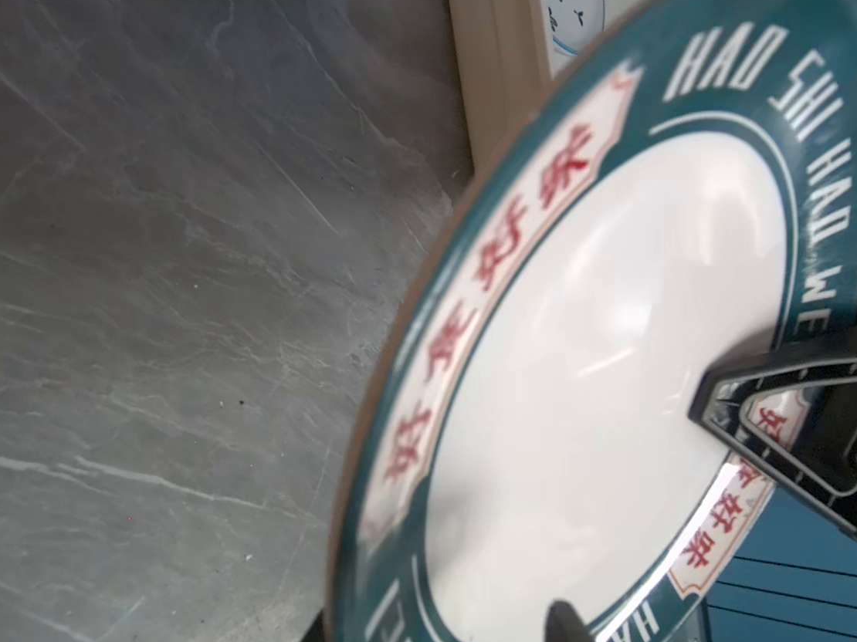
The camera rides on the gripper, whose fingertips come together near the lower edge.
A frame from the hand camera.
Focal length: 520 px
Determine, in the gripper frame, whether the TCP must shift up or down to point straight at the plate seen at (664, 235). Up
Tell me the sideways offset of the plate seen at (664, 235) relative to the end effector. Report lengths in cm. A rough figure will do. Right by 5 cm
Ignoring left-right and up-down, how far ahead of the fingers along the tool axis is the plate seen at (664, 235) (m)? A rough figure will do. About 0.05 m
